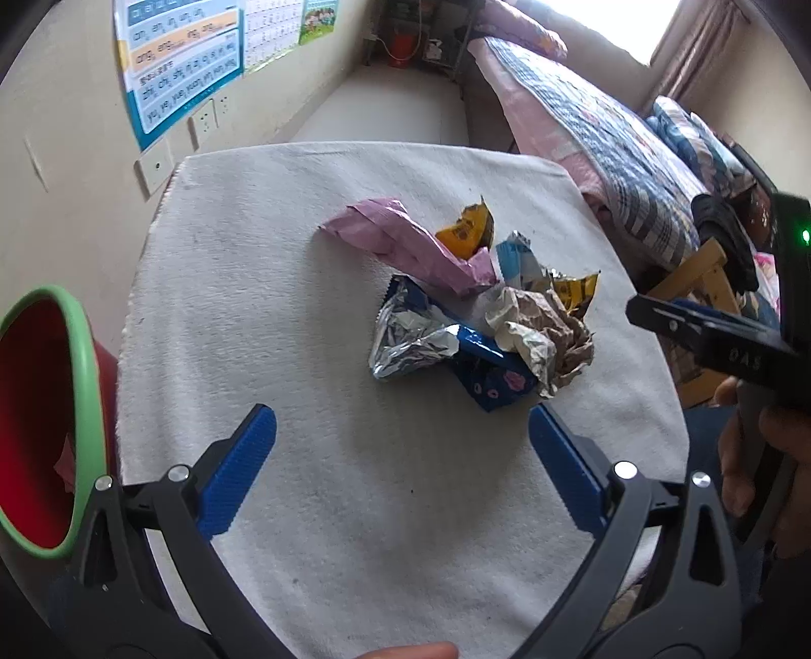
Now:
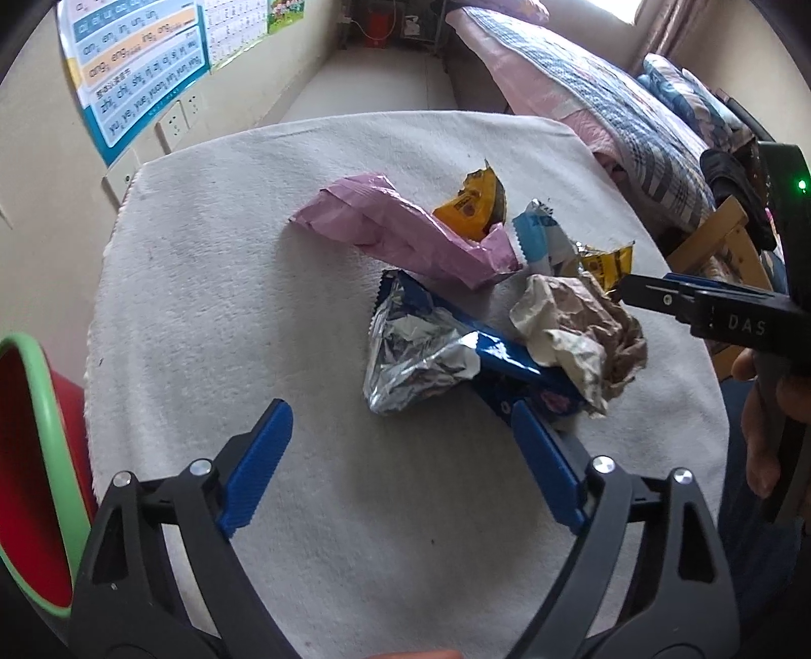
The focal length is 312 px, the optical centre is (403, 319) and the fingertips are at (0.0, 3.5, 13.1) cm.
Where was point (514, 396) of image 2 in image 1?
[486, 378]
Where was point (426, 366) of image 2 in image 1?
[419, 343]
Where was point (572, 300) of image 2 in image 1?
[533, 308]
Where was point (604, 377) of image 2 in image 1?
[555, 369]
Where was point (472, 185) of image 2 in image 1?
[468, 215]
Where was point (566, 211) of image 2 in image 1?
[547, 243]
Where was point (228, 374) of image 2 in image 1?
[261, 341]
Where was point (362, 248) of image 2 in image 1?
[378, 256]
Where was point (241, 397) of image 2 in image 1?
[270, 359]
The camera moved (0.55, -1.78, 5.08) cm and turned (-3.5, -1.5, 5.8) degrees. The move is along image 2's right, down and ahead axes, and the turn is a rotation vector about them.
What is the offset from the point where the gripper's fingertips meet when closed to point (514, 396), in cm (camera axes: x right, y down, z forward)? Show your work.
In image 1: (486, 378)
Lens distortion: small
Corrected for the turn = (486, 378) rotated by (3.5, 1.5, -5.8) degrees = (499, 350)
Disparity in y = 350 − 396 = -46 px
Pixels from centre = 350 − 319 = 31 px
Depth = (focal length × move down − pixels from centre × move ahead) ÷ disparity = (312 × (-1.78) − 31 × 5.08) ÷ (-46) = (-555.36 − 157.48) ÷ (-46) = -712.84 ÷ (-46) = 15.5 cm
Right of the camera ≈ 5.9 cm
Down from the camera ≈ 4.1 cm
Offset = (right, down, depth) − fingertips = (5.9, 4.1, 15.5) − (0.0, 3.5, 13.1) = (5.9, 0.6, 2.4) cm
Is that point where the fingertips would close? no
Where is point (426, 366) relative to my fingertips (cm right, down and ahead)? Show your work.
In image 1: (419, 343)
Lens distortion: small
Corrected for the turn = (419, 343) rotated by (3.5, 1.5, -5.8) degrees = (429, 322)
Disparity in y = 322 − 366 = -44 px
Pixels from centre = 322 − 319 = 3 px
Depth = (focal length × move down − pixels from centre × move ahead) ÷ disparity = (312 × (-1.78) − 3 × 5.08) ÷ (-44) = (-555.36 − 15.24) ÷ (-44) = -570.6 ÷ (-44) = 13.0 cm
Right of the camera = (x − centre x) × depth ÷ focal length = (426 − 403) × 13.0 ÷ 312 = 1.0 cm
Down from the camera = (y − centre y) × depth ÷ focal length = (366 − 319) × 13.0 ÷ 312 = 2.0 cm
Offset = (right, down, depth) − fingertips = (1.0, 2.0, 13.0) − (0.0, 3.5, 13.1) = (1.0, -1.5, -0.1) cm
Is that point where the fingertips would close? maybe
